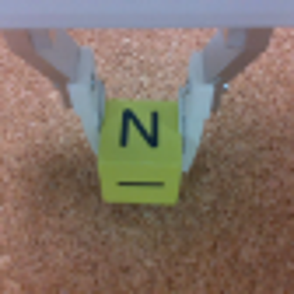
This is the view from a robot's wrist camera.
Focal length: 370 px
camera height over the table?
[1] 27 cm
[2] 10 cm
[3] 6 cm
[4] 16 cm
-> 4
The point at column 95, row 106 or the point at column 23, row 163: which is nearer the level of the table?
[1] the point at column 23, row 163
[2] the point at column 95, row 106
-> 1
